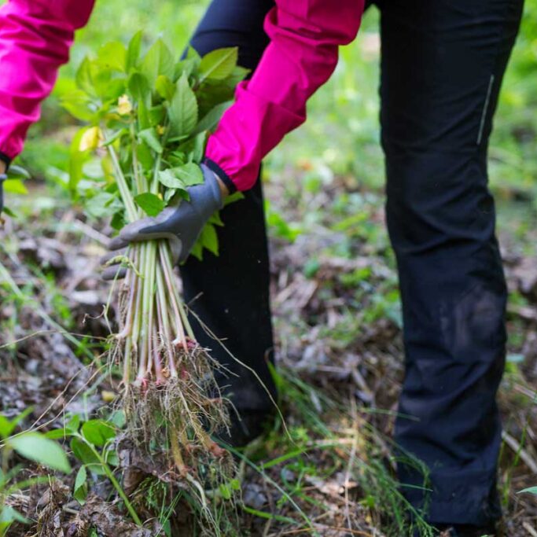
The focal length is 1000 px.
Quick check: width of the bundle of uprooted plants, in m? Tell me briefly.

Approximately 0.18 m.

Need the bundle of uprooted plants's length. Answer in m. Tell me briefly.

0.64 m, roughly.

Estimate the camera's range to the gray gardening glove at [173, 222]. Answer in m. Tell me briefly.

Approximately 1.39 m.

